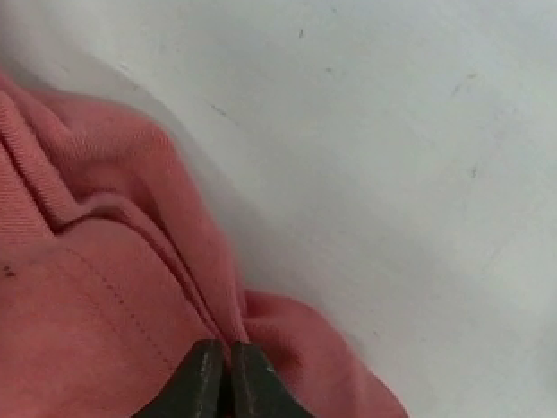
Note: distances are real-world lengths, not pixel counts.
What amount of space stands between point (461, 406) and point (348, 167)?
0.093 meters

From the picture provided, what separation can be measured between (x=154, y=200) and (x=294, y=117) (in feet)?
0.124

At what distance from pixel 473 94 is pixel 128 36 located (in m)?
0.083

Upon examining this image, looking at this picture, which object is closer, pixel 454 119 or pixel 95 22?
pixel 95 22

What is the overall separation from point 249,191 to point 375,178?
32mm

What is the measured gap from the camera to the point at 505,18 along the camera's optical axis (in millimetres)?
168

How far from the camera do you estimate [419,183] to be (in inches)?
7.10

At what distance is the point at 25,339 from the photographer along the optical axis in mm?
149

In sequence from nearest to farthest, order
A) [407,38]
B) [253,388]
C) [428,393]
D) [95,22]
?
[253,388]
[95,22]
[407,38]
[428,393]

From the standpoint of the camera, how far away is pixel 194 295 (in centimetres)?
15.4

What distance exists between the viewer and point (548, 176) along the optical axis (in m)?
0.191

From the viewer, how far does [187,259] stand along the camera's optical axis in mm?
153

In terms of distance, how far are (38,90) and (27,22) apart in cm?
1.3

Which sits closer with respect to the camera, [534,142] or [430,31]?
[430,31]

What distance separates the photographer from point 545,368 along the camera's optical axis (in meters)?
0.221

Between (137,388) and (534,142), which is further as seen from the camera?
(534,142)

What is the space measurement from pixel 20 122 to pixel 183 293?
0.051 m

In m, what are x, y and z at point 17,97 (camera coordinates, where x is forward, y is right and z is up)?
(0.131, -0.049, 0.021)

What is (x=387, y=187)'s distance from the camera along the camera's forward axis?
0.178 m

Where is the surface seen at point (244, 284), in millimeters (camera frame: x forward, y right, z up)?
(177, -9, -19)

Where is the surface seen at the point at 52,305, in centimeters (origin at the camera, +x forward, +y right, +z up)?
(14.8, -4.9, -2.1)

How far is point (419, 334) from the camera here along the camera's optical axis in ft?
0.658

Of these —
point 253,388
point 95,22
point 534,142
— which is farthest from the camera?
point 534,142
